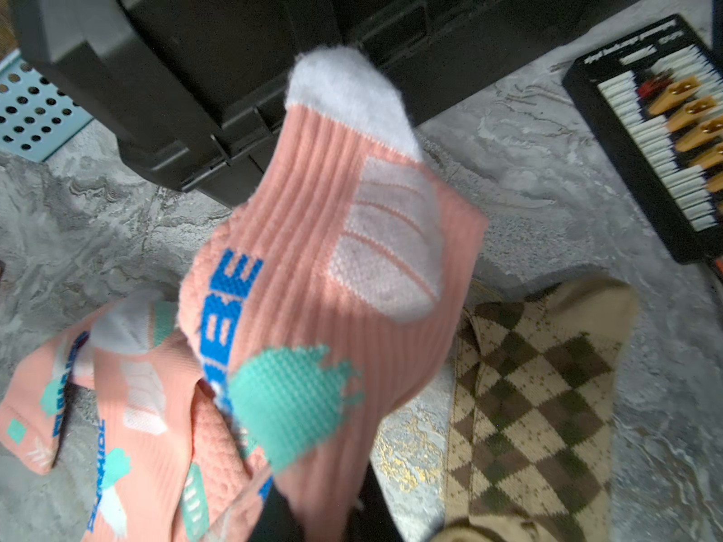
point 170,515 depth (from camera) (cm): 21.1
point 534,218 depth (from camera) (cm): 23.2
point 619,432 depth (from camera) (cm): 20.3
